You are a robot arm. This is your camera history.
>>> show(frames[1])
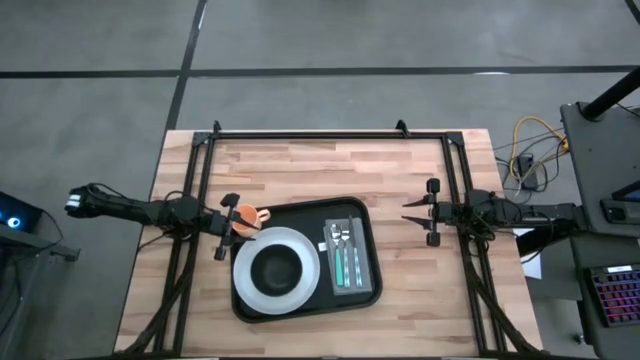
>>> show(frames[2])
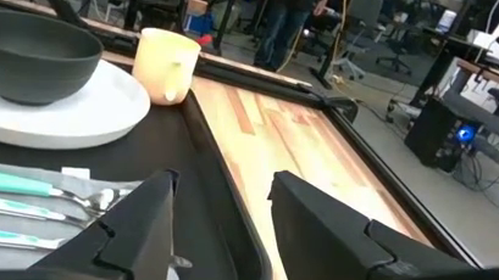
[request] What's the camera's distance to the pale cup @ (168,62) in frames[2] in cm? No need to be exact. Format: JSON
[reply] {"answer_cm": 53}
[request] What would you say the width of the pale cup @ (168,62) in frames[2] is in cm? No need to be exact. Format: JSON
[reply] {"answer_cm": 8}
